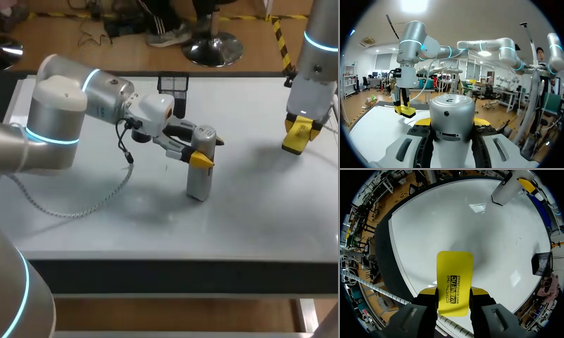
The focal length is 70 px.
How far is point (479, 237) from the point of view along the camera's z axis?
16.9cm

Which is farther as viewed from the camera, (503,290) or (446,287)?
(503,290)

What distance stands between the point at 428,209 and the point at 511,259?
0.910 feet

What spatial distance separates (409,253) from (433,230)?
8.7cm

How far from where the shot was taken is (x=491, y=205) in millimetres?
174

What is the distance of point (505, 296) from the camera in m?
0.16

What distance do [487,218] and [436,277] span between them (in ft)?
0.63

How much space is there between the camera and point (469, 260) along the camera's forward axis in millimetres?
90

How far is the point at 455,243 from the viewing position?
0.17 metres

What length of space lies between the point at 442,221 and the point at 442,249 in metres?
0.07

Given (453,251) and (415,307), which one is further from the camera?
(453,251)

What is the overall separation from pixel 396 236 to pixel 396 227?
0.03 m

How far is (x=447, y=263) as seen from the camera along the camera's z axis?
0.09m

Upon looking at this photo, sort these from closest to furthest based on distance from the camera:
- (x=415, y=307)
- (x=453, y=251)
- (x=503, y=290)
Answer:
(x=415, y=307) → (x=453, y=251) → (x=503, y=290)

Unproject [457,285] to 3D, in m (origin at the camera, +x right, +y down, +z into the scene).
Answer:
(0.005, 0.041, 0.094)

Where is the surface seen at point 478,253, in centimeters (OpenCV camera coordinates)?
(5.8, -0.5, 16.7)

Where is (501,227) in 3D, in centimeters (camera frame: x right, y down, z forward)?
(13.6, -8.1, 17.0)

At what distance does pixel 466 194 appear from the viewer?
6.94 inches

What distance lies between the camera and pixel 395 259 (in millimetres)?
168

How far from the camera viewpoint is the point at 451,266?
0.09 metres

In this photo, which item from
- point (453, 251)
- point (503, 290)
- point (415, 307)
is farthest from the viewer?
point (503, 290)

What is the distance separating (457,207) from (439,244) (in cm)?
11.7
